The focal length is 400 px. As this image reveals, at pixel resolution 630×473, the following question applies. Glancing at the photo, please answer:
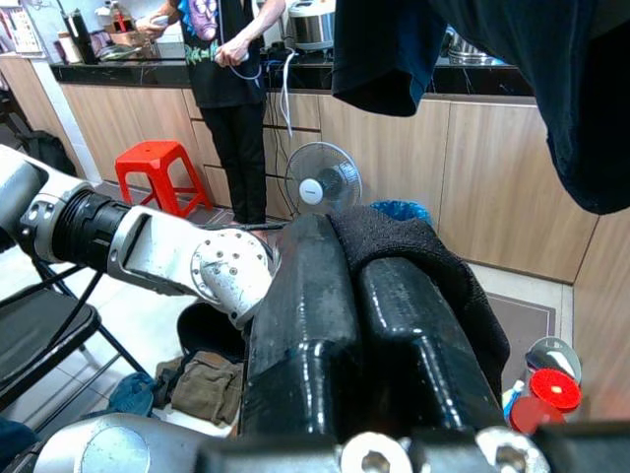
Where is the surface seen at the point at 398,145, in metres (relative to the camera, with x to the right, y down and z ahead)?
(0.285, -0.297, 1.379)

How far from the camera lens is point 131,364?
119.4cm

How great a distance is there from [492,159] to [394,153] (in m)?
0.324

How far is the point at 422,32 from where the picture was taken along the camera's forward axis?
0.451 m

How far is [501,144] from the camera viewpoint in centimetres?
120.6

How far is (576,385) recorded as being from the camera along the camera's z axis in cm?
92.5

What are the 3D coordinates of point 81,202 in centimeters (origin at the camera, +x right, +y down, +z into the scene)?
(-16.6, -2.0, 28.0)

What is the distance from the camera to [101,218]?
10.87 inches

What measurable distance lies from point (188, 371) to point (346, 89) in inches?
39.99

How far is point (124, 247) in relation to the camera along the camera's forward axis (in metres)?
0.272

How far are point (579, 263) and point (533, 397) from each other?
61.7 cm

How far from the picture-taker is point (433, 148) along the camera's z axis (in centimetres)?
132.3

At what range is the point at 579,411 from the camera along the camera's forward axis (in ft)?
3.022

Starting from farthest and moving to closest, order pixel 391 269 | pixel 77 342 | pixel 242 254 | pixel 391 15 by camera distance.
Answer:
1. pixel 77 342
2. pixel 391 15
3. pixel 242 254
4. pixel 391 269

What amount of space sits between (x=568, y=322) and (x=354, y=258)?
140.2 centimetres

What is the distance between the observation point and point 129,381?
1.157 meters

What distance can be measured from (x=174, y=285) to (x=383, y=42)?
0.336 m

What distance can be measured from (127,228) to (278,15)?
1259 millimetres

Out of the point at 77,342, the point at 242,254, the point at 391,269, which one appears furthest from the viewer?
the point at 77,342

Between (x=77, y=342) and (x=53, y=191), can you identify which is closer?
(x=53, y=191)

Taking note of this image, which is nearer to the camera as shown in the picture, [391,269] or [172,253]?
[391,269]

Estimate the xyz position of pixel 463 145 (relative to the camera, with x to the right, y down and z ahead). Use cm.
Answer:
(46.9, -27.3, 126.5)
